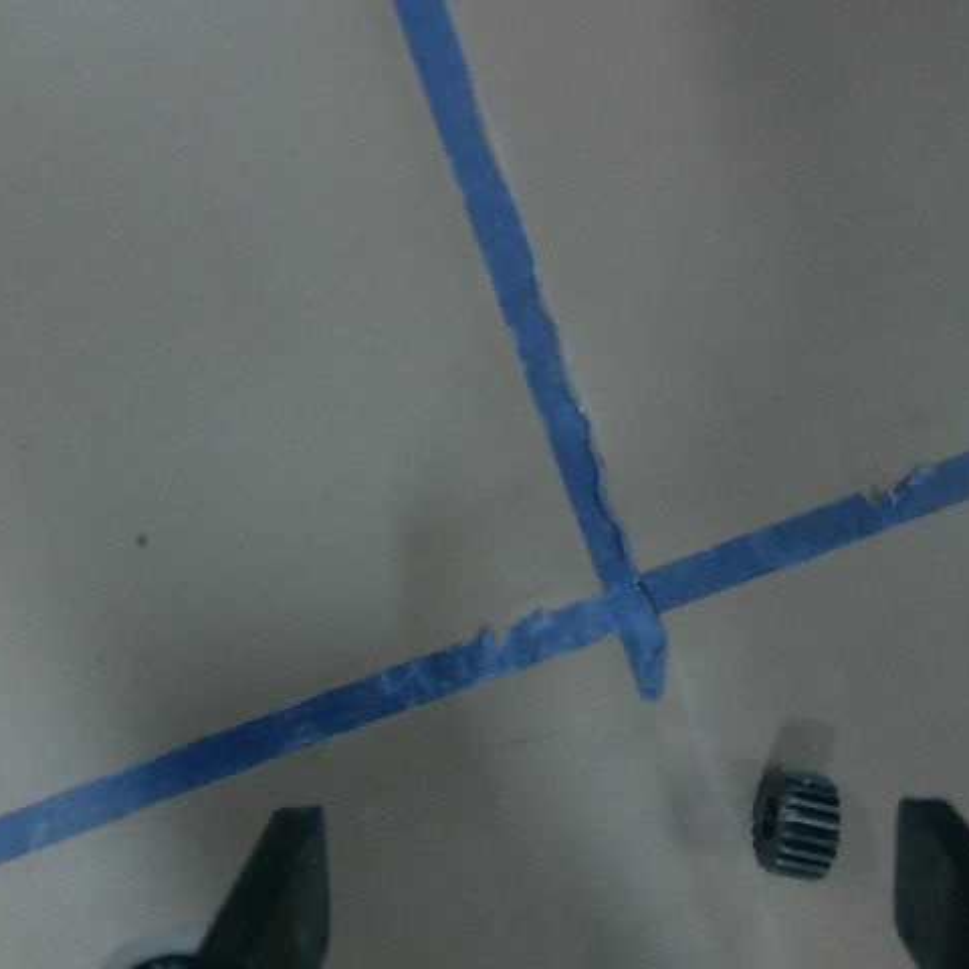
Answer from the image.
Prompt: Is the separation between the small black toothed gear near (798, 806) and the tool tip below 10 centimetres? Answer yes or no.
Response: Yes.

